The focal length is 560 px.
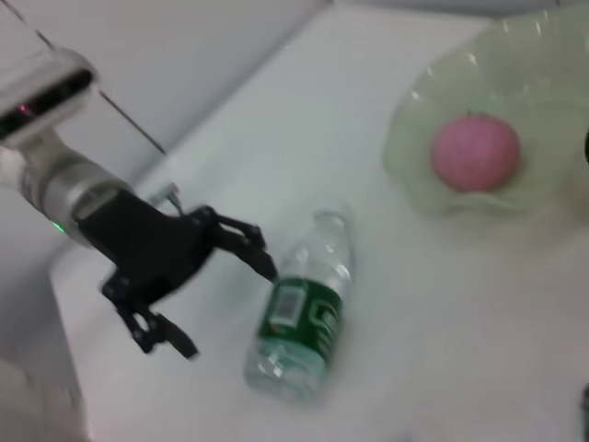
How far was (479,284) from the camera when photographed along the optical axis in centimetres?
40.5

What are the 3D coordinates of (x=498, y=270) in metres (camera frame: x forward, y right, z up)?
(0.404, 0.143, -0.034)

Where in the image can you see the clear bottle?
(304,322)

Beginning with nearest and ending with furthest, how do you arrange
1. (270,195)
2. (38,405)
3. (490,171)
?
1. (490,171)
2. (270,195)
3. (38,405)

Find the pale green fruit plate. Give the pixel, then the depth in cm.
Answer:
(411, 129), 48.4 cm

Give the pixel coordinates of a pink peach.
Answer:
(476, 152)

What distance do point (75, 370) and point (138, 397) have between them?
5.08 inches

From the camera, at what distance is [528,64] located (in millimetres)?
484

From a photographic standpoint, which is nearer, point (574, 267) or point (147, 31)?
point (574, 267)

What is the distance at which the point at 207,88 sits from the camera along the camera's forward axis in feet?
2.817

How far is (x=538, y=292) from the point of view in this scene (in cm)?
37.6

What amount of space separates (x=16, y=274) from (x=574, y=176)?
0.754 metres

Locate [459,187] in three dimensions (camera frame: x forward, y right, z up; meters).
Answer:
(0.437, 0.124, 0.028)

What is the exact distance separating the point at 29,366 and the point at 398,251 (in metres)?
0.703

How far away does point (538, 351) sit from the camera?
1.155 feet

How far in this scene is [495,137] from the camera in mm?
417

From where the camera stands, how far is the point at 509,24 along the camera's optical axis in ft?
1.585

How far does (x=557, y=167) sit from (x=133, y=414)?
427mm

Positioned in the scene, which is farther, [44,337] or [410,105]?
[44,337]

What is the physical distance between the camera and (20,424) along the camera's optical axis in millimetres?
1510
